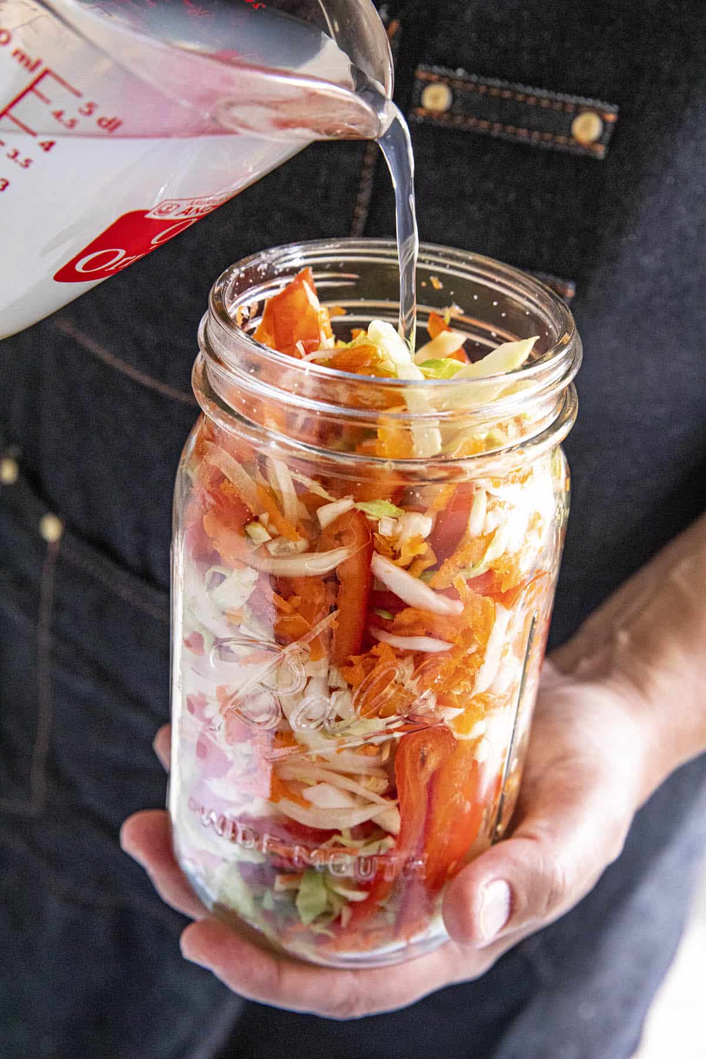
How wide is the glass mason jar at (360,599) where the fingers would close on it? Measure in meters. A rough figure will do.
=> It's about 0.09 m across.
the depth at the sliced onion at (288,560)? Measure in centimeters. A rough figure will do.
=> That's 34 cm.
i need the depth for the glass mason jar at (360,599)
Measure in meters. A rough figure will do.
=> 0.34 m or so.
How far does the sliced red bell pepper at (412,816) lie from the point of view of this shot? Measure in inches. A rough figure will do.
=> The depth is 14 in.
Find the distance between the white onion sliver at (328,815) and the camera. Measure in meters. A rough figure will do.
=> Its depth is about 0.36 m.
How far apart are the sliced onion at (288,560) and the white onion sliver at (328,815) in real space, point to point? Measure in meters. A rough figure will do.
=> I'd say 0.06 m.
